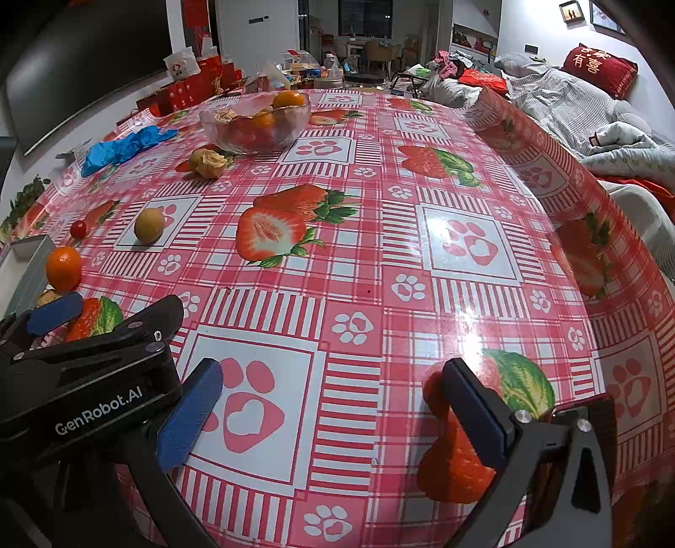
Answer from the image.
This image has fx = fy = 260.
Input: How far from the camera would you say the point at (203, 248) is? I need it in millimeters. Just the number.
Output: 161
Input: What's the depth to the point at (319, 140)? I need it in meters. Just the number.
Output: 0.259
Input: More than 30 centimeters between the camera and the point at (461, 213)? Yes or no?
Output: no
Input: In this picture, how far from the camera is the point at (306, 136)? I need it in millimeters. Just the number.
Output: 268
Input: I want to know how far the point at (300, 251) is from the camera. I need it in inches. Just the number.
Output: 6.2
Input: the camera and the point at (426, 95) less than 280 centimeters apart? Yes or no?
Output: yes
